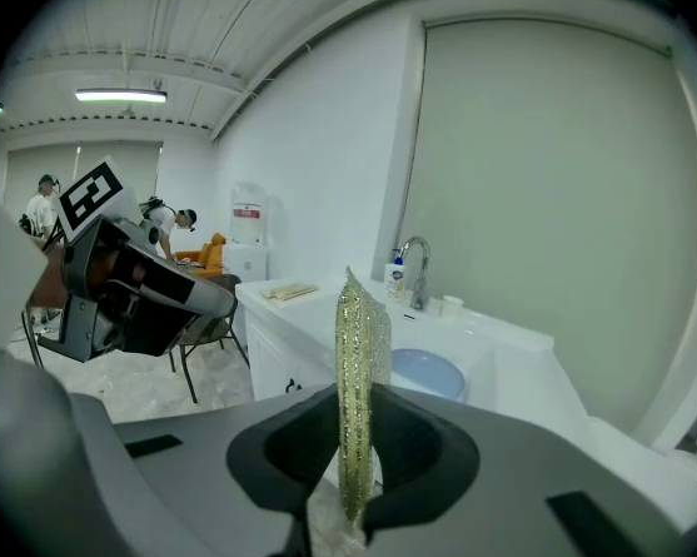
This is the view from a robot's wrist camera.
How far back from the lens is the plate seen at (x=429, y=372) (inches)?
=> 19 in
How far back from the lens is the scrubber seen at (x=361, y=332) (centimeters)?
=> 9 cm
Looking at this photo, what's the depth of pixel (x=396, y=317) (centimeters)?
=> 67 cm
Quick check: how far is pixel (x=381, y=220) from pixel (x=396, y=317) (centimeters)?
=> 42 cm
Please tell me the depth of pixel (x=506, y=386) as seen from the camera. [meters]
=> 0.29 m
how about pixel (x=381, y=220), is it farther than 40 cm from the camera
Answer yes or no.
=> yes
